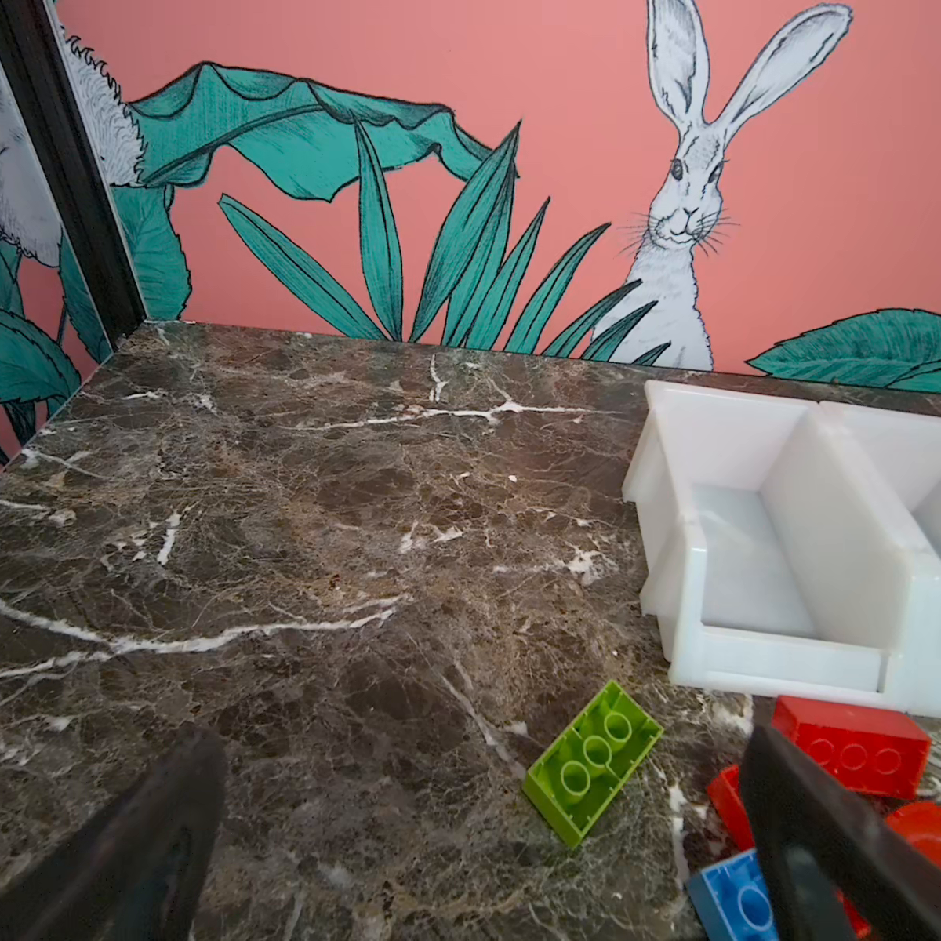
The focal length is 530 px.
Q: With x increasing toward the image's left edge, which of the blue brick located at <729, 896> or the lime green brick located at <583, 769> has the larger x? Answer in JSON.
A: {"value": "the lime green brick"}
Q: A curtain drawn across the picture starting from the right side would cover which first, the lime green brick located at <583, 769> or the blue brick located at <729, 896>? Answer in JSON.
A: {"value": "the blue brick"}
